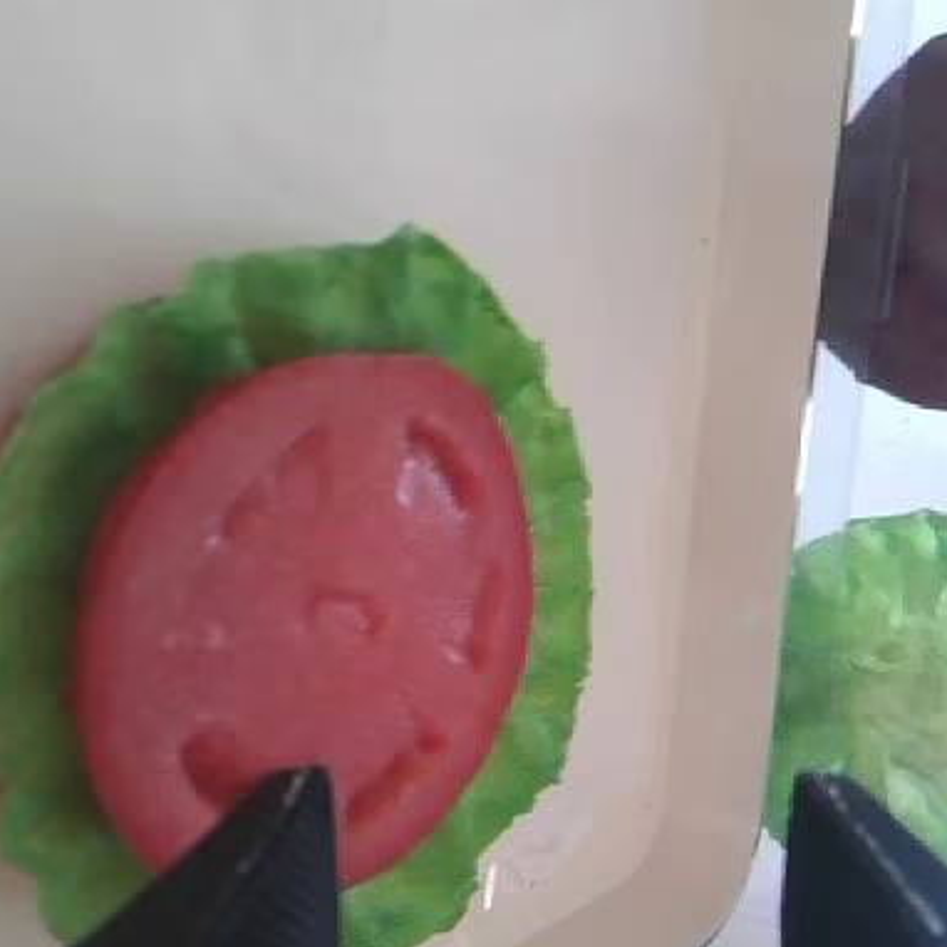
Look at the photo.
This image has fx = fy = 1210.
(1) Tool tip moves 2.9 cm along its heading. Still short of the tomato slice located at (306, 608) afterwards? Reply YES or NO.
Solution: YES
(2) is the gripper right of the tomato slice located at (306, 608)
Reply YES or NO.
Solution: YES
